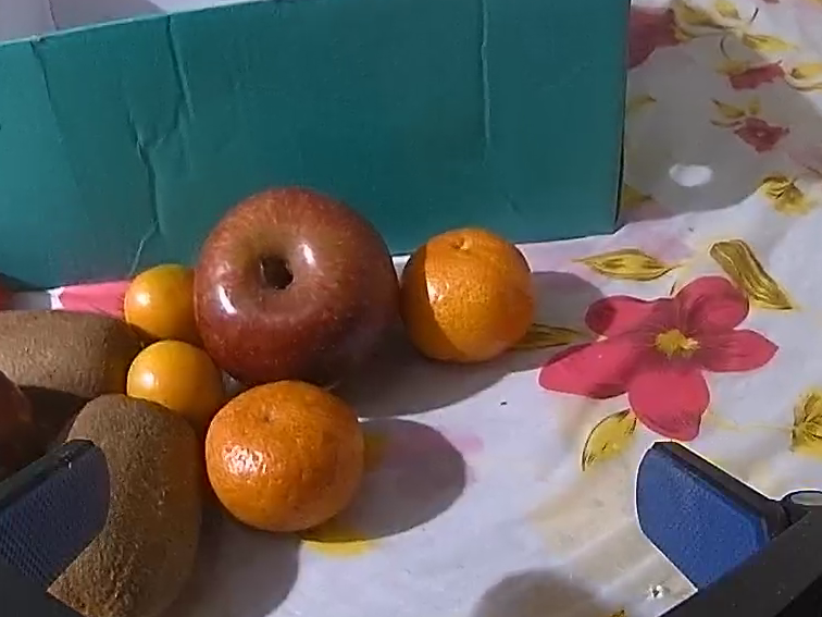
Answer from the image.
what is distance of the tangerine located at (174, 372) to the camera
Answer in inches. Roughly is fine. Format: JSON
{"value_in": 9}
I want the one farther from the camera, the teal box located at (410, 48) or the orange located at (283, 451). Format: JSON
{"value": "teal box"}
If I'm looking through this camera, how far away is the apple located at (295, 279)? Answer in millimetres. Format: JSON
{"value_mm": 241}
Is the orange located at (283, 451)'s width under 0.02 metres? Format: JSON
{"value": false}
